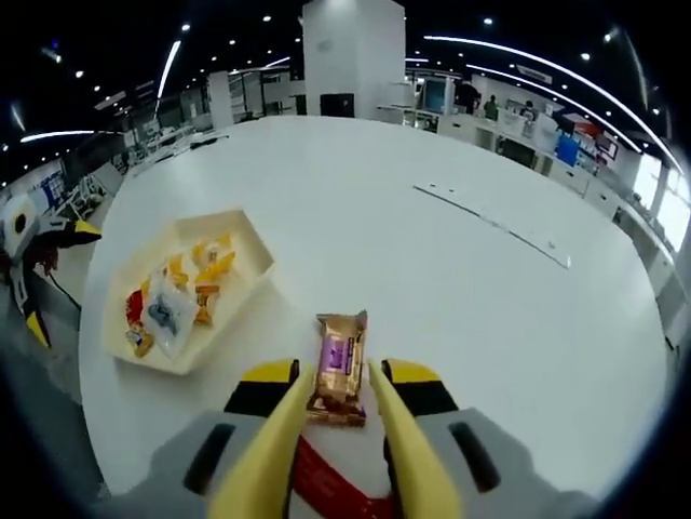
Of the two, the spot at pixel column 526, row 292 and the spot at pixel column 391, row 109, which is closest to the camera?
The nearer one is the spot at pixel column 526, row 292.
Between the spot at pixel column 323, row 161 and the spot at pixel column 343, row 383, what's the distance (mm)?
approx 458 millimetres
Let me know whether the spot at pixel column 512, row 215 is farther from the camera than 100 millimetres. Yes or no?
yes
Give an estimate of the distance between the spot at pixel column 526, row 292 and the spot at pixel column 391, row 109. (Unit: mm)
That's roughly 2580 millimetres.
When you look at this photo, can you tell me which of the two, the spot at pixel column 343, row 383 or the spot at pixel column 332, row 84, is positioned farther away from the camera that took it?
The farther one is the spot at pixel column 332, row 84.
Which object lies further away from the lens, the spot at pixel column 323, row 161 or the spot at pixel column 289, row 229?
It's the spot at pixel column 323, row 161.
